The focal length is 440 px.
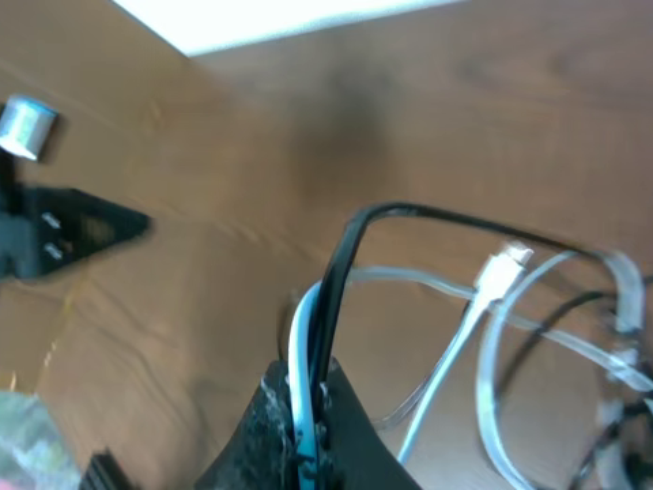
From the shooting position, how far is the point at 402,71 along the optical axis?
0.54 meters

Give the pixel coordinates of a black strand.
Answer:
[346, 259]

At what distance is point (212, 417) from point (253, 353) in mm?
100

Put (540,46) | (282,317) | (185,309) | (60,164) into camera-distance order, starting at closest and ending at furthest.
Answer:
(540,46)
(282,317)
(185,309)
(60,164)

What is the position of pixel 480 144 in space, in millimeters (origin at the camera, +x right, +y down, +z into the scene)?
(150, -98, 445)

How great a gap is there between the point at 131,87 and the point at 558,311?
916 mm

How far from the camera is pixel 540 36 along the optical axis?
0.44 meters

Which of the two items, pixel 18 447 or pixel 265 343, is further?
pixel 18 447

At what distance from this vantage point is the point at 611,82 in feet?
1.27

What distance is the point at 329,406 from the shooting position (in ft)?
0.25

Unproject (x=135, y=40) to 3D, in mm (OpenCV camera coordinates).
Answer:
(-408, -436, 905)

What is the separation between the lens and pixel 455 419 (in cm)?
37.5

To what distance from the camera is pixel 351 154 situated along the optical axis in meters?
0.55

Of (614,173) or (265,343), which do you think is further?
(265,343)

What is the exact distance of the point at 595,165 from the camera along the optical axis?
375 millimetres

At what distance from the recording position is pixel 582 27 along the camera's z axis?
41.9cm

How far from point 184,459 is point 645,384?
0.50 m

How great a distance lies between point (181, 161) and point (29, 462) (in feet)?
2.50
